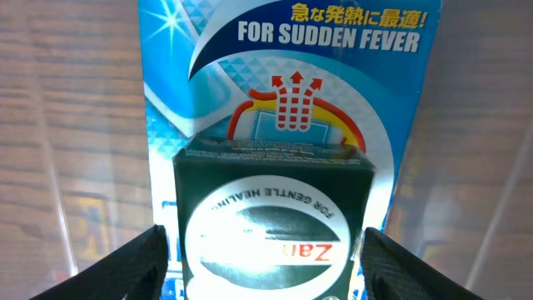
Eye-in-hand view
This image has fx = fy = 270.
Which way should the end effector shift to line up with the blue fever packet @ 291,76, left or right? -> right
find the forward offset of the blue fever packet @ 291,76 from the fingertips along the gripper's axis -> 28 mm
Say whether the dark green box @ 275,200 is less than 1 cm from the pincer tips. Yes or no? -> no
